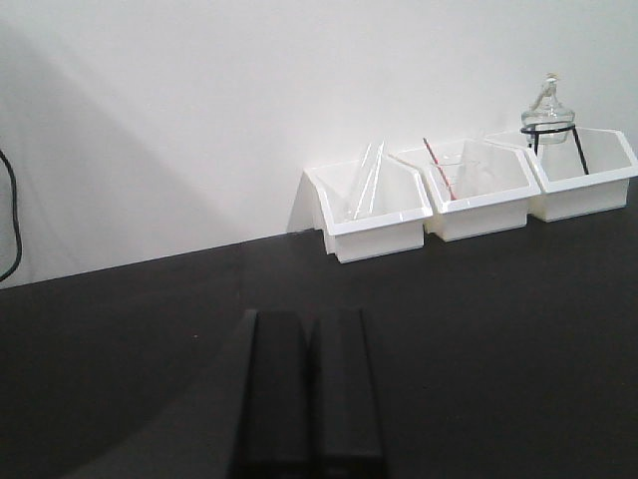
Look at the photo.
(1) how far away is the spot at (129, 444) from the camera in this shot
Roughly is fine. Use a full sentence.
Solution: Along the camera's viewing axis, the spot at (129, 444) is 7 centimeters out.
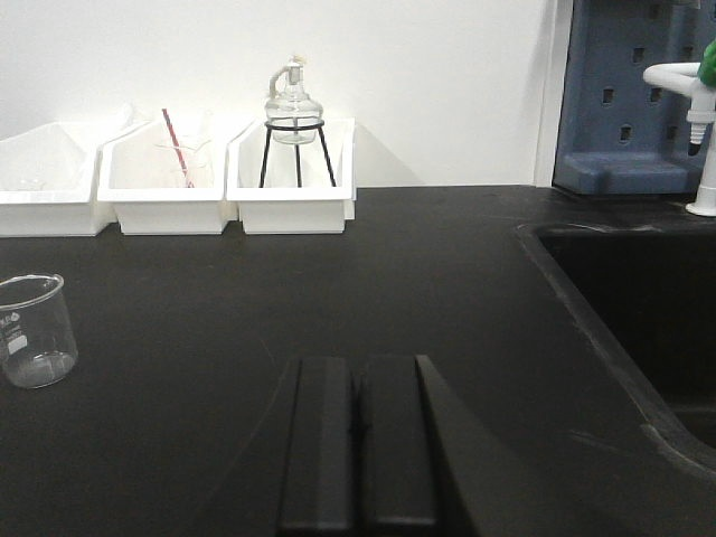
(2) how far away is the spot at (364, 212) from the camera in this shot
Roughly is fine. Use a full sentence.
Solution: Along the camera's viewing axis, the spot at (364, 212) is 80 centimeters out.
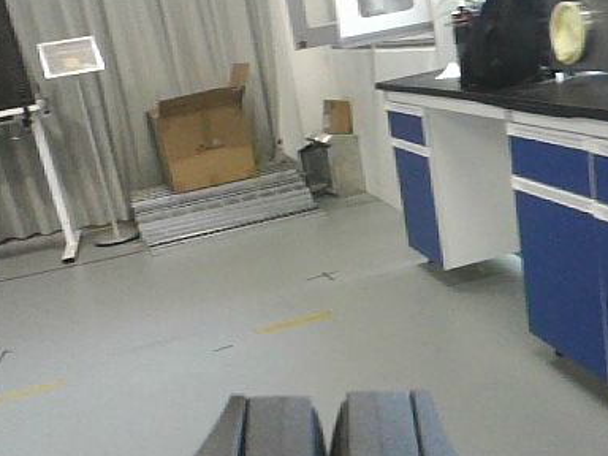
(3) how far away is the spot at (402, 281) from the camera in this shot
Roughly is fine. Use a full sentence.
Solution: Along the camera's viewing axis, the spot at (402, 281) is 305 centimeters out.
